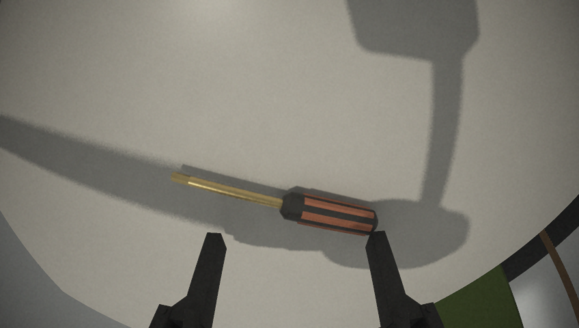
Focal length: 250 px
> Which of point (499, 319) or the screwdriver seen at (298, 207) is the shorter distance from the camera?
The screwdriver seen at (298, 207)
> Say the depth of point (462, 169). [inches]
Approximately 4.5 inches
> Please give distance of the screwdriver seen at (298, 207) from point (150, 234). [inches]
Approximately 5.1 inches
